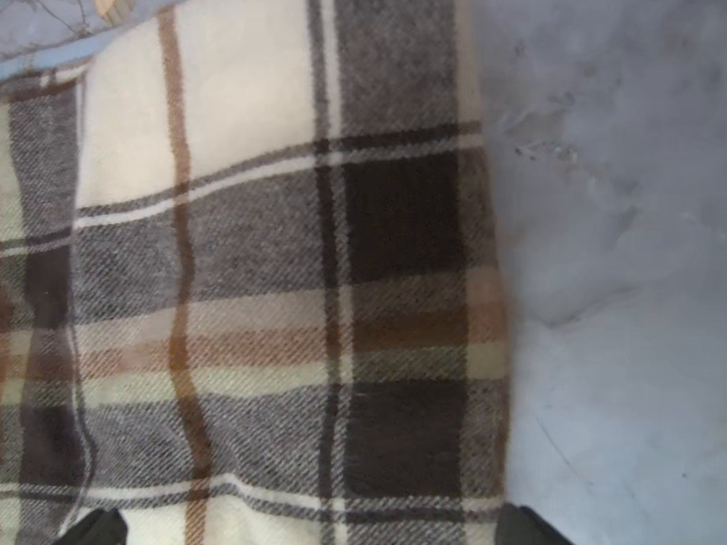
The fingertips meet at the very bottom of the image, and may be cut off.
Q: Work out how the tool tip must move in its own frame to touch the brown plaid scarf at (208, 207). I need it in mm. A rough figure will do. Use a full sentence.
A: Relative to the jaws and in their own frame, the brown plaid scarf at (208, 207) is 46 mm left, 45 mm up and 107 mm forward.
